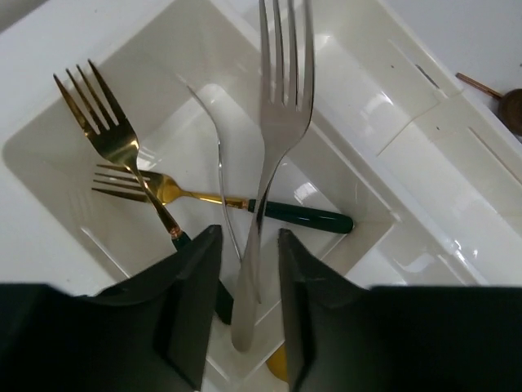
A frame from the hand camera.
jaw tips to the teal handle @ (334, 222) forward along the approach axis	6cm
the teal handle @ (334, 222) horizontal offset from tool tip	right: 6cm
